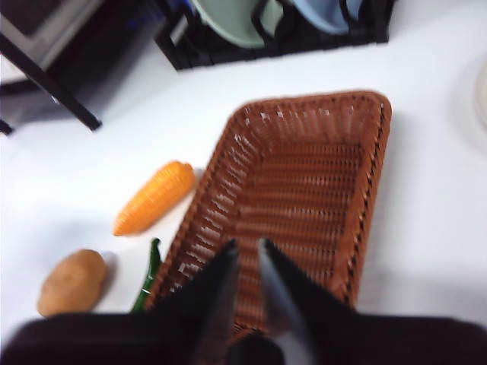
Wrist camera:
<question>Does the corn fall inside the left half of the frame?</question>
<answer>yes</answer>
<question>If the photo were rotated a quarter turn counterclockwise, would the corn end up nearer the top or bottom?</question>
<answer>bottom</answer>
